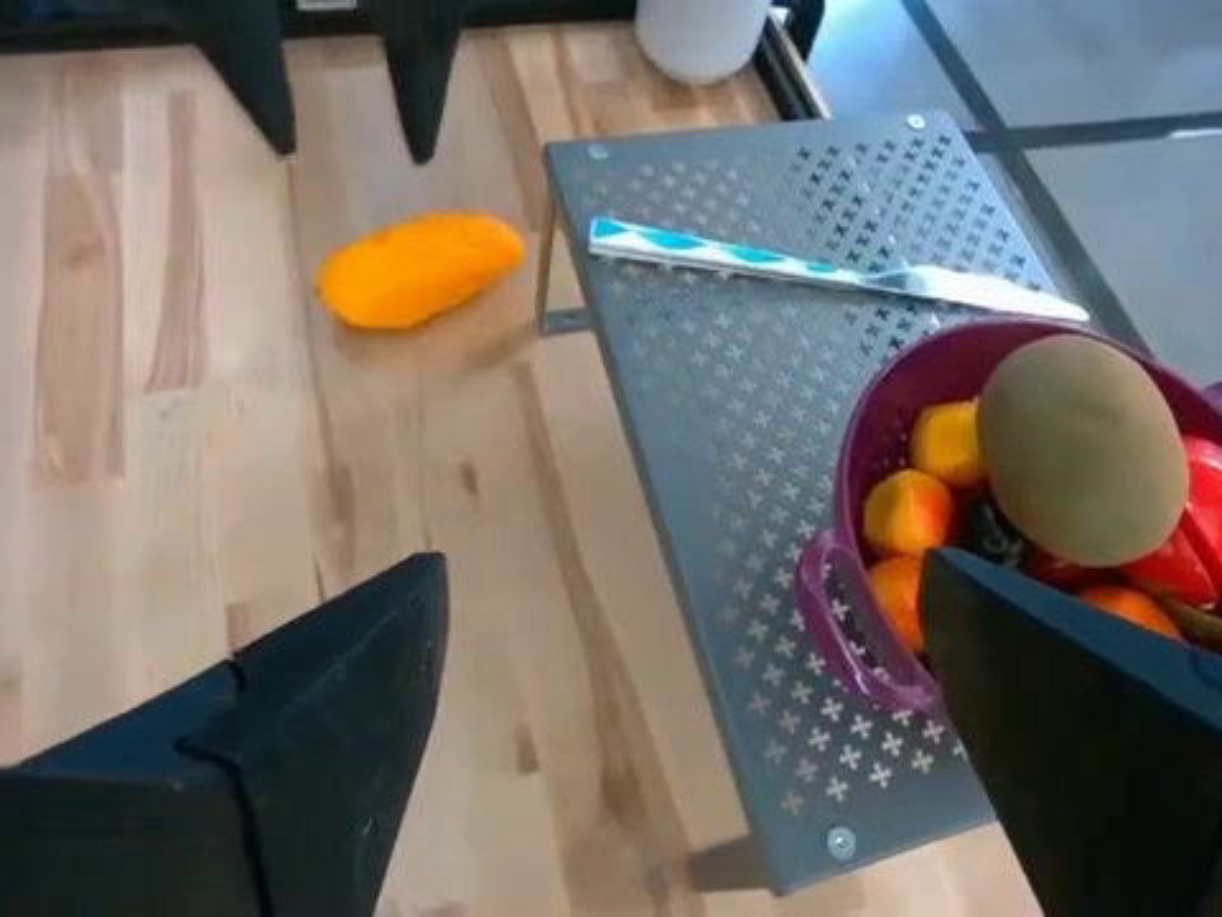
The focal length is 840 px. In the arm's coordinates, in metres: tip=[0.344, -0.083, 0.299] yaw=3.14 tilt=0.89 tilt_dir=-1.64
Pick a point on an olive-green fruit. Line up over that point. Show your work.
Olive-green fruit: at (1085, 449)
Where the gripper would land: (588, 834)
Error right in the image: about 0.119 m
Error up in the image: about 0.073 m
Image right, in the arm's axes = (cos(yaw), sin(yaw)) = (cos(3.14), sin(3.14)) = (-1.000, 0.002)
Image up, in the arm's axes = (-sin(yaw), cos(yaw)) = (-0.002, -1.000)
Move = error right * image right + error up * image up = 0.119 * (-1.000, 0.002) + 0.073 * (-0.002, -1.000) = (-0.119, -0.073) m
New position = tip + move = (0.344, -0.083) + (-0.119, -0.073) = (0.225, -0.156) m
Length of the move = sqrt((-0.119)^2 + (-0.073)^2) = 0.140 m
Lined up before moving (within 0.02 m)? 0.140 >= 0.02, so no
